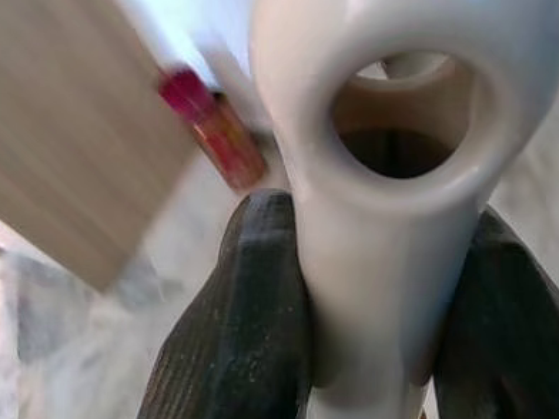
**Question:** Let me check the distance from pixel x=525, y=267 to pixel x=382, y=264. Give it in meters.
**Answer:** 0.021

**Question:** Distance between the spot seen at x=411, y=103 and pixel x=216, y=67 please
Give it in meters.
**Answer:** 1.067

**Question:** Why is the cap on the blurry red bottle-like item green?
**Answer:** The cap on that item isn't green; it is a dark pink.

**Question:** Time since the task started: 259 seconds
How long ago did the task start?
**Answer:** The task started 259 seconds ago.

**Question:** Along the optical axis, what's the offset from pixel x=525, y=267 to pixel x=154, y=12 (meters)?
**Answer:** 0.960

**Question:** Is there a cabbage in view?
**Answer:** No, there is no cabbage in view.

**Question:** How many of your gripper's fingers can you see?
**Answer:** Two fingers

